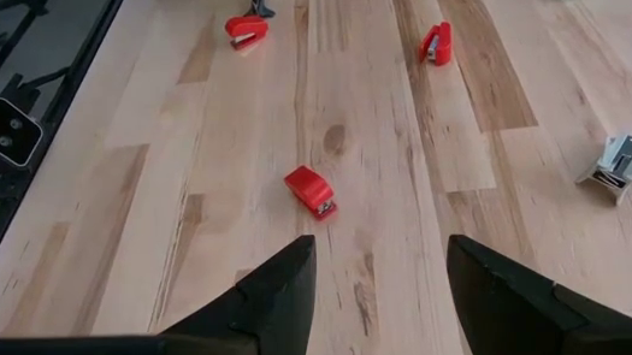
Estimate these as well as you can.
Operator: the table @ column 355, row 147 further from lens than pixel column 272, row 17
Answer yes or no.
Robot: No
